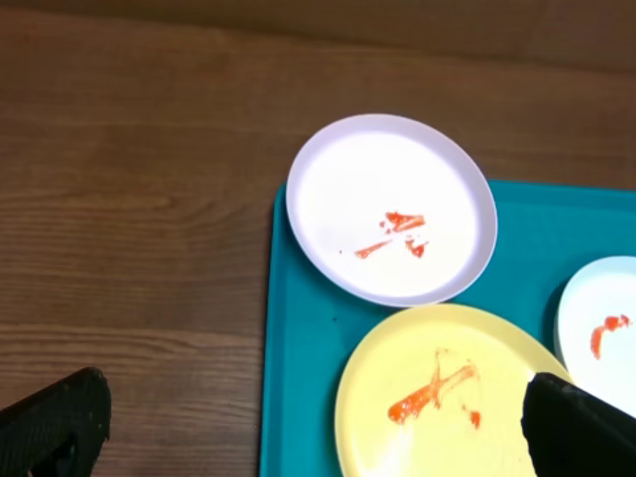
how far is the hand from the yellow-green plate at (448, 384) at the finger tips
approx 10.0 in
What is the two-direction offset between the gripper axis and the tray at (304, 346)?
In the gripper's frame, pointing the fingers straight at the tray at (304, 346) calls for a shift of 0.4 in to the left and 5.7 in down.
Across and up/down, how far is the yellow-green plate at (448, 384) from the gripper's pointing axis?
The gripper should go 3.9 in to the right and 6.5 in down.
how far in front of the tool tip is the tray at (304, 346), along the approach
7.4 in or so.
